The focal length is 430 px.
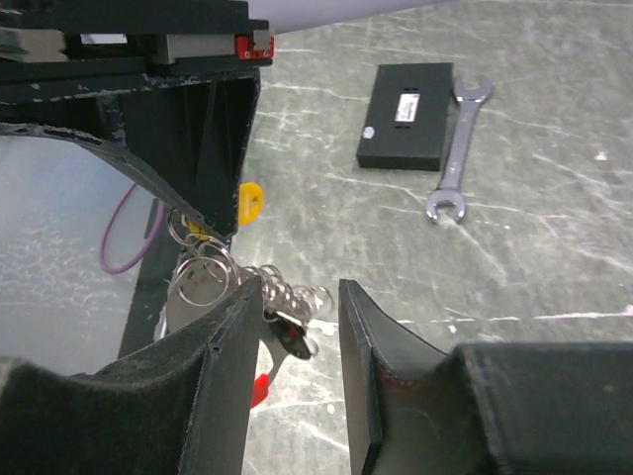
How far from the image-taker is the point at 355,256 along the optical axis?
488 mm

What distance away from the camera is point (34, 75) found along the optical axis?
0.350 ft

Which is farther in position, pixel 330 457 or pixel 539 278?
pixel 539 278

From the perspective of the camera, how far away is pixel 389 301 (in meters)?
0.454

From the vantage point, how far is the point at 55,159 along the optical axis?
2.304 feet

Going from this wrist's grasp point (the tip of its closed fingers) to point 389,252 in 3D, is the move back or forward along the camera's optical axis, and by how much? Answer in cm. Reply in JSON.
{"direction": "forward", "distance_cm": 33.0}

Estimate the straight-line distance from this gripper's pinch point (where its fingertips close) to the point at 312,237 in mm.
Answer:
366

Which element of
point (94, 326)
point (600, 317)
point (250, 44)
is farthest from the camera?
point (94, 326)

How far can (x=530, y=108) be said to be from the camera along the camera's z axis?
0.526m

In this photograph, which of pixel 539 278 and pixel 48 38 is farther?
pixel 539 278

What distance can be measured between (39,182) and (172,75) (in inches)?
26.81

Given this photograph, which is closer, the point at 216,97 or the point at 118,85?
the point at 118,85

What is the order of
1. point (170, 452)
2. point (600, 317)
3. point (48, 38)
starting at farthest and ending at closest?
point (600, 317) > point (48, 38) > point (170, 452)

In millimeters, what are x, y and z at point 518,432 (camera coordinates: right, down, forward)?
(14, 14, 30)

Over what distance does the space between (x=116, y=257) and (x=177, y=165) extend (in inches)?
17.86

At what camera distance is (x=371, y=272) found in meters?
0.473

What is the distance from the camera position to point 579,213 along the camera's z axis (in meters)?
0.448

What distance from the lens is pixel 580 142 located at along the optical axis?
486 millimetres

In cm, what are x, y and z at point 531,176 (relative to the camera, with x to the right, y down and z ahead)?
(24.3, -6.9, 48.2)

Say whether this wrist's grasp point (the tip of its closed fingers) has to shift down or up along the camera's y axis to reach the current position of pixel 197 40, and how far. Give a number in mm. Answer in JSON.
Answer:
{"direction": "up", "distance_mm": 81}

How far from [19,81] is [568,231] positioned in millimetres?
476

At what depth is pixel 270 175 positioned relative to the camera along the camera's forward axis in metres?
0.576

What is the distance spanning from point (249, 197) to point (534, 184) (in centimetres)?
37.6

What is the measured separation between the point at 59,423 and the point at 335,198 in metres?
0.500

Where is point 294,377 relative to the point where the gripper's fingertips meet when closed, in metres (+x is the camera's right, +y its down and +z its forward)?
(-0.017, 0.125, 0.291)

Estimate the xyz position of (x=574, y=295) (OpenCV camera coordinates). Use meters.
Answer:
(0.248, 0.056, 0.411)

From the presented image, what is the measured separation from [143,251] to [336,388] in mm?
309
